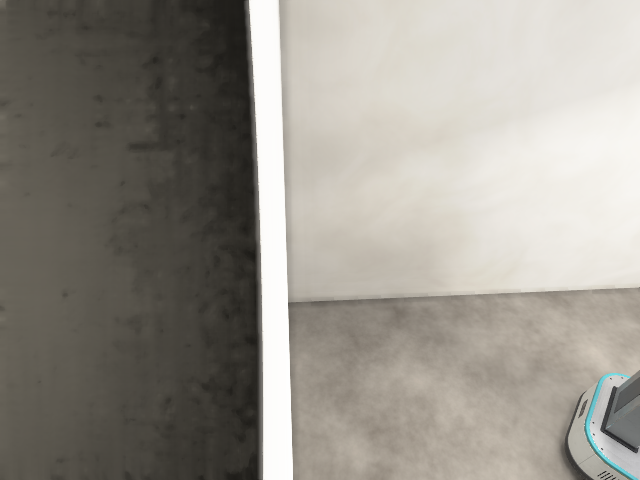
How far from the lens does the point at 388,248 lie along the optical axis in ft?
7.131

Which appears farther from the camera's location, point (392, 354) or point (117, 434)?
point (392, 354)

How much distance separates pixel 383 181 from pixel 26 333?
1.827m

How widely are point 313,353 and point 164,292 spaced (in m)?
2.079

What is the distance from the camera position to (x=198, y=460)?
254 millimetres

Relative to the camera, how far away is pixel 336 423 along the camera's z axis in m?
1.908

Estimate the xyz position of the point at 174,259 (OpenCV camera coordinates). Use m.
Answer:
(-0.080, 0.011, 0.213)

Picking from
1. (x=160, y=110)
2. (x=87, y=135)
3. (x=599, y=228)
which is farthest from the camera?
(x=599, y=228)

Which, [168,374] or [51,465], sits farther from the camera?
[168,374]

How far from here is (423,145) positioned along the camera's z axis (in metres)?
1.737

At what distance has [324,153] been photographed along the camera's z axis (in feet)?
5.655

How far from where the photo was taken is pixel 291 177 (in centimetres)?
179.6

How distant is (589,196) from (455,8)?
128.3cm

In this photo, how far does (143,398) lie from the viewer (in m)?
0.162

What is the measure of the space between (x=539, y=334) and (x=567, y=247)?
54.2cm

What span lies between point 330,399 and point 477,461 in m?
0.734

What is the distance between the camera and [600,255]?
2.369m

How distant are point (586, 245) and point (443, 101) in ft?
4.609

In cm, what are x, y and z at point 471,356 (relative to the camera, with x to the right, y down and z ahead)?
(85.8, 66.0, 220.5)

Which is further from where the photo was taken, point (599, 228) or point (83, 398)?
point (599, 228)

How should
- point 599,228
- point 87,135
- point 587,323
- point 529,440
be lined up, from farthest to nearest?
point 587,323 → point 599,228 → point 529,440 → point 87,135

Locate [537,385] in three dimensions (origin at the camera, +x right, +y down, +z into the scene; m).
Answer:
(1.169, 0.782, 2.092)

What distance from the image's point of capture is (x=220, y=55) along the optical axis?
39.6 cm
